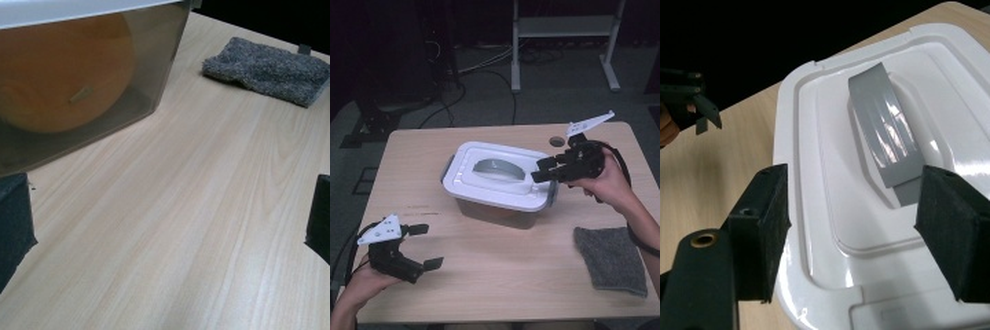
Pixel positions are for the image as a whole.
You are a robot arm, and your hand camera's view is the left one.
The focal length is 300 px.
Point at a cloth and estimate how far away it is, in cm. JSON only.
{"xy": [271, 68], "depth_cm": 38.7}
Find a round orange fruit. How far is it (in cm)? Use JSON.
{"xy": [51, 68], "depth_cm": 19.3}
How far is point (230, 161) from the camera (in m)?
0.284
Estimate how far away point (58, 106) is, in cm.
21.9
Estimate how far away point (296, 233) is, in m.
0.234
